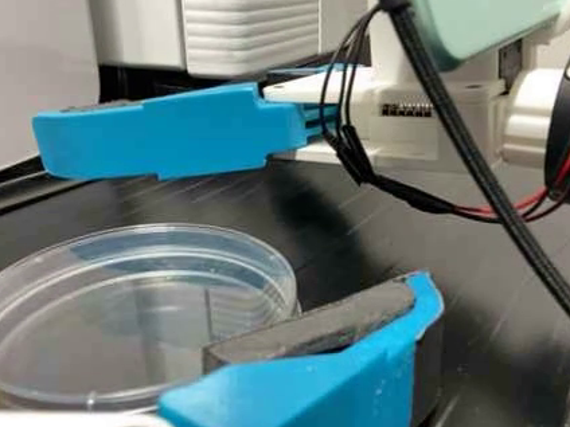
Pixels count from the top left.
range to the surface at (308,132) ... 24.5 cm.
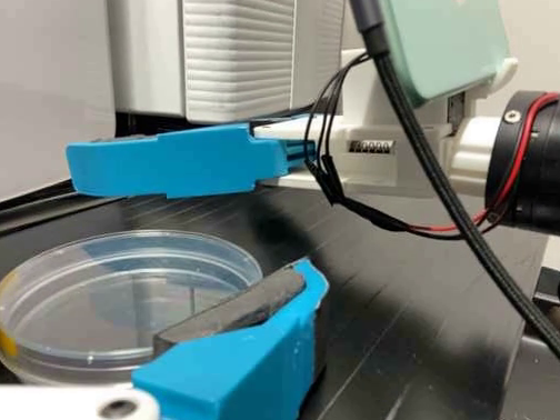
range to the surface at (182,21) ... 37.0 cm.
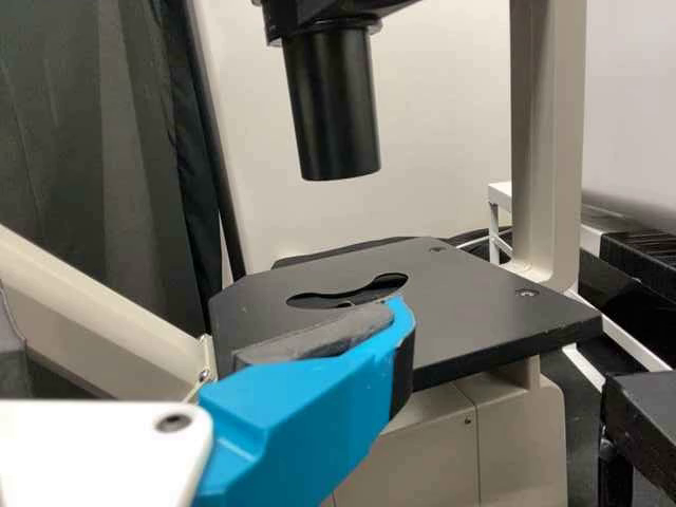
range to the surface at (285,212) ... 105.6 cm.
